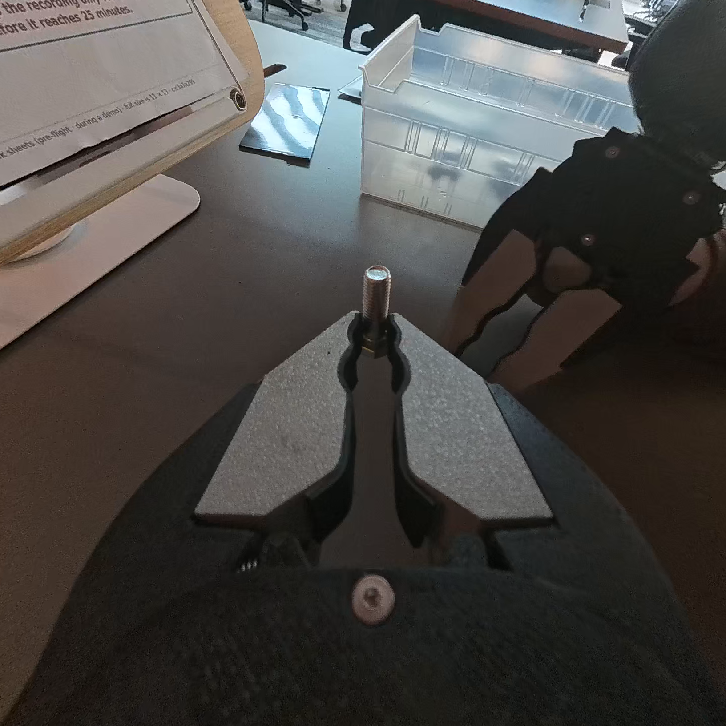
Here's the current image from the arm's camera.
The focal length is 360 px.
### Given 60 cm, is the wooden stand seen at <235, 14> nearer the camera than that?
yes

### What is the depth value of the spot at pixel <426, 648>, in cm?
4.7

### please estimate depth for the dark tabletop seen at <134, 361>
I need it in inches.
8.4

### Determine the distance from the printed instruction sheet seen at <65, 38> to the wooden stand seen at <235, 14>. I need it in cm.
13.5

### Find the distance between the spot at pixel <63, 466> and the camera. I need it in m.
0.178

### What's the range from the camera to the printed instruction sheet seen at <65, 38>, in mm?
163

